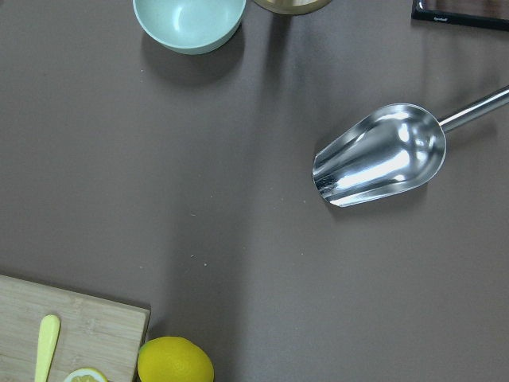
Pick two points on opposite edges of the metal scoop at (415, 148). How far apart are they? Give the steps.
Actual span ≈ 9.1 cm
Endpoints: (402, 103), (425, 182)
Span in the image = sqrt((425 - 402)^2 + (182 - 103)^2) = 82 px
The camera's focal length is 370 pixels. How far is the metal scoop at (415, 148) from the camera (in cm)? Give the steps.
Distance from the camera = focal length * actual span / span in the image = 370 * 9.1 / 82 = 41.1 cm
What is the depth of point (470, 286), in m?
0.43
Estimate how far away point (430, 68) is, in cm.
45.5
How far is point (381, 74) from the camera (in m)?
0.46
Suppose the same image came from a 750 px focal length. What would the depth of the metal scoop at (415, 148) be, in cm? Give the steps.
Distance from the camera = focal length * actual span / span in the image = 750 * 9.1 / 82 = 83.2 cm
